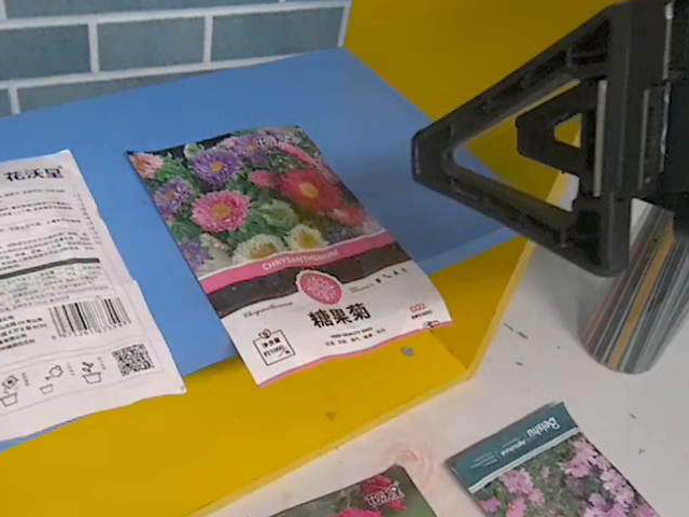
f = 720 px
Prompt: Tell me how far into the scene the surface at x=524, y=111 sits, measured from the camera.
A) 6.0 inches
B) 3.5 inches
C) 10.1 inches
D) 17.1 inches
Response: C

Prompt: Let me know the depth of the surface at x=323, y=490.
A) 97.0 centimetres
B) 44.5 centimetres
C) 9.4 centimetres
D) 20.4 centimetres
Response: B

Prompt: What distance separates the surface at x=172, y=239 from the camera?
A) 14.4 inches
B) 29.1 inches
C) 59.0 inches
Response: A

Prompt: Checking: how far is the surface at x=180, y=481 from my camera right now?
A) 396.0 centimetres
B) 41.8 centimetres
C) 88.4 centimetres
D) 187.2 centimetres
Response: B

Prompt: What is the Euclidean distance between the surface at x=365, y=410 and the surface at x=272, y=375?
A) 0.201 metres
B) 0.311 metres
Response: A

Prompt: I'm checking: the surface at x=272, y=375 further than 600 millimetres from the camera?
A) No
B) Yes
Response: A

